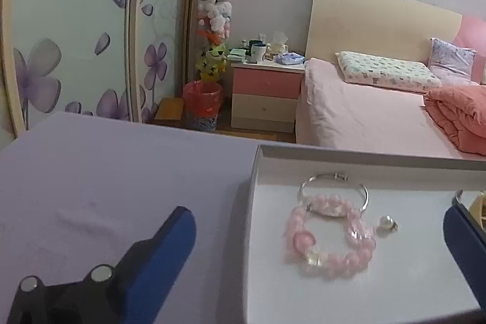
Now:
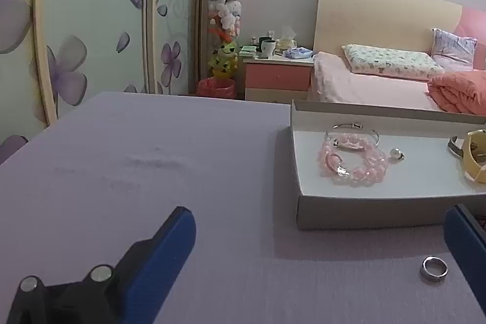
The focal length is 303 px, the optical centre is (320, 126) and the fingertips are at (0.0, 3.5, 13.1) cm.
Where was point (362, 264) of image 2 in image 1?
out of view
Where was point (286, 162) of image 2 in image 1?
[237, 249]
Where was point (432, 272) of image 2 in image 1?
out of view
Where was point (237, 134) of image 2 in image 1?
[188, 186]
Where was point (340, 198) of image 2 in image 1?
out of view
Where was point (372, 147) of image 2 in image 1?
[356, 215]
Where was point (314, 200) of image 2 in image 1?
out of view
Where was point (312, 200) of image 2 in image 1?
out of view
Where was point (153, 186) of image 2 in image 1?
[80, 259]
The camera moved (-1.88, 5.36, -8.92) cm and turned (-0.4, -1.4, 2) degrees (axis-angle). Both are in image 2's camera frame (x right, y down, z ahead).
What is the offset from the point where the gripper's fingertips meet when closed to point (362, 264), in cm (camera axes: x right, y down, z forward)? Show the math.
Match in image 1: out of view, so can't triangulate
Estimated depth ~ 20.9 cm
Right of the camera ~ 3.2 cm
Down from the camera ~ 10.3 cm
From the fingertips = (right, down, depth) - fingertips = (3.2, 10.3, 20.9) - (0.0, 3.5, 13.1) = (3.2, 6.8, 7.8) cm
Would the fingertips close on that exact spot? no
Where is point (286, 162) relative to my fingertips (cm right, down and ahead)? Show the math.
Match in image 1: (237, 249)
Lens distortion: too large to triangulate
Estimated depth ~ 32.8 cm
Right of the camera = (x - centre x) * depth / focal length = (286 - 320) * 32.8 / 303 = -3.7 cm
Down from the camera = (y - centre y) * depth / focal length = (162 - 126) * 32.8 / 303 = 3.9 cm
From the fingertips = (right, down, depth) - fingertips = (-3.7, 3.9, 32.8) - (0.0, 3.5, 13.1) = (-3.7, 0.4, 19.7) cm
Would the fingertips close on that exact spot? no
